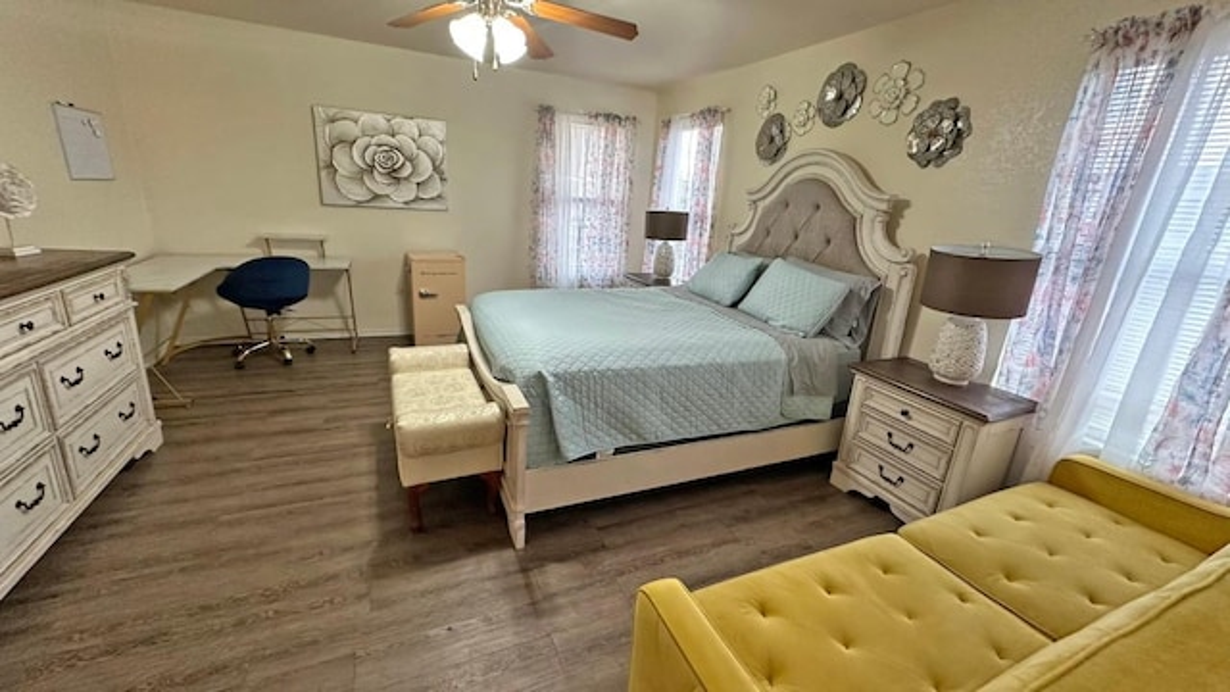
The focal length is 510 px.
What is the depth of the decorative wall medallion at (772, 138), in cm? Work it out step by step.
Edge pixels: (781, 113), (764, 163)
Real size ~ 36.8 cm
Size in pixels = sqrt((781 - 764)**2 + (163 - 113)**2) = 53 px
Depth = focal length * real size / size in pixels = 510 * 36.8 / 53 = 354.1 cm
